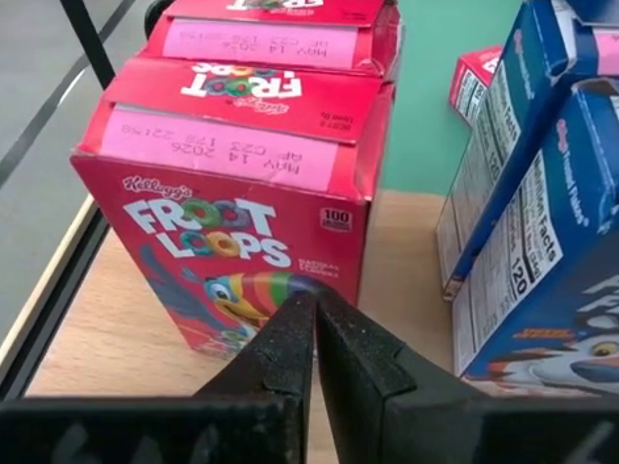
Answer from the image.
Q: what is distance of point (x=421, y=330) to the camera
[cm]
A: 20
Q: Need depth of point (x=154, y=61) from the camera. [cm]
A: 11
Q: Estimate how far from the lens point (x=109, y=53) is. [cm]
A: 191
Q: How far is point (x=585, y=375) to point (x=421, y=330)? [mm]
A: 65
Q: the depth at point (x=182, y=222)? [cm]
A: 11
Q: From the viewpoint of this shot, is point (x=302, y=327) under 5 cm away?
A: No.
